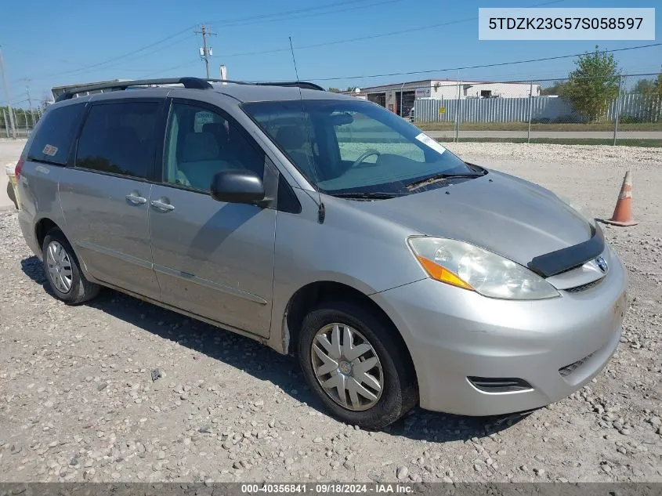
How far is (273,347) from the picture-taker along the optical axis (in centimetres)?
343

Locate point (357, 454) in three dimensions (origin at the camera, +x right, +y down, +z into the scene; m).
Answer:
(0.14, 1.10, 2.90)

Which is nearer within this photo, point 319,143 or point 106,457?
point 106,457

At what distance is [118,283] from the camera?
441 centimetres

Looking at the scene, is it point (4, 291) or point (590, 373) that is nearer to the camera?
point (590, 373)

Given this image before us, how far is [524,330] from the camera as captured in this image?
2531 mm

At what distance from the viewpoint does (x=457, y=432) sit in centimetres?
304

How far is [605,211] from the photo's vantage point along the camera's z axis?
318 inches

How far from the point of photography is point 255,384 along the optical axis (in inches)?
143

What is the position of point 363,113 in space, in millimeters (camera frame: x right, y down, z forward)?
(248, -1042, 4184)

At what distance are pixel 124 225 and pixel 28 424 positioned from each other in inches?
58.8

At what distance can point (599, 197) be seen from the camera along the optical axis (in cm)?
921

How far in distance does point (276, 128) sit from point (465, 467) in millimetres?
2258

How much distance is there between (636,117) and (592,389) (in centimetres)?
2337

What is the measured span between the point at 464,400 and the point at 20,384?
9.90 feet

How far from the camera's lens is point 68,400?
3.52 m

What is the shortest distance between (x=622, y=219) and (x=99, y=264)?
6.44 metres

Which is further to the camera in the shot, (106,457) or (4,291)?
(4,291)

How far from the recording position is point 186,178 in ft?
12.2

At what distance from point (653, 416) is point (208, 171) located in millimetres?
3091

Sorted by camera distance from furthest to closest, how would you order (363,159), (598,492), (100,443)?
(363,159), (100,443), (598,492)

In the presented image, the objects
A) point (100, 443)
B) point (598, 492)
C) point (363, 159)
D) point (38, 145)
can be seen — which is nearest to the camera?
point (598, 492)

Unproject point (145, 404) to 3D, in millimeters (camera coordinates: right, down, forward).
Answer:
(-1179, 995, 3438)
